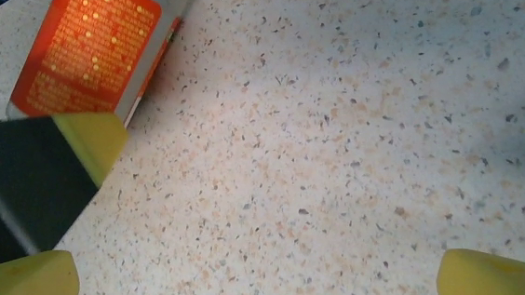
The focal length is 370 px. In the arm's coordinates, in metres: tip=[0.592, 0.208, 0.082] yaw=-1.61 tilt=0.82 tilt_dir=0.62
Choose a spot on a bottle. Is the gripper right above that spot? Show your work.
Bottle: at (120, 1)
Spot straight below the gripper: (342, 239)
Gap right in the picture: about -0.080 m
Gap up in the picture: about 0.105 m
Picture right, in the arm's axes = (cos(yaw), sin(yaw)) = (cos(-1.61), sin(-1.61)) = (-0.039, -0.999)
Picture up, in the arm's axes = (-sin(yaw), cos(yaw)) = (0.999, -0.039)
Move = gap right * picture right + gap up * picture up = -0.080 * (-0.039, -0.999) + 0.105 * (0.999, -0.039) = (0.108, 0.076) m
New position = tip + move = (0.592, 0.208) + (0.108, 0.076) = (0.700, 0.284) m
Distance to move = sqrt(0.108^2 + 0.076^2) = 0.132 m
Lined up (within 0.02 m)? 0.132 >= 0.02, so no
